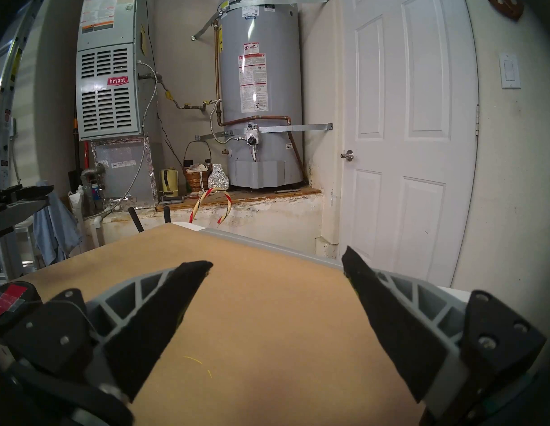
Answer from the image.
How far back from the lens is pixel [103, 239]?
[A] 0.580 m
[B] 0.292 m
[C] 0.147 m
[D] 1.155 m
D
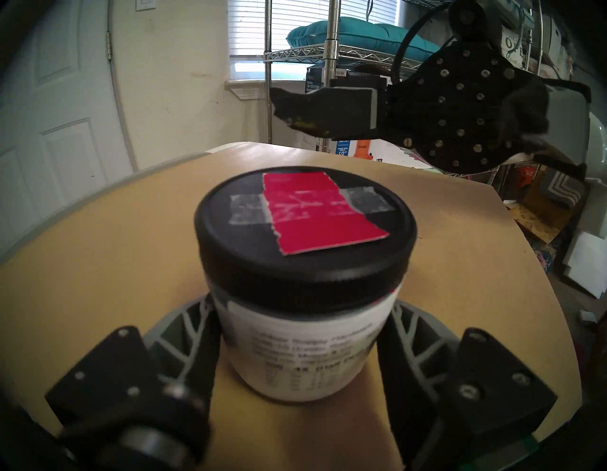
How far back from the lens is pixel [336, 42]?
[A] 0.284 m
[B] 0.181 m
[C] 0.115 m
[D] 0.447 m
D
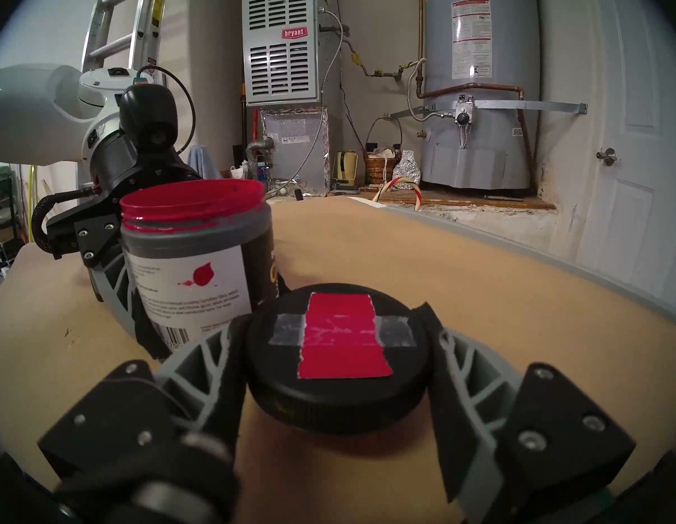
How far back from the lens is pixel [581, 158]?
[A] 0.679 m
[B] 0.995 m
B
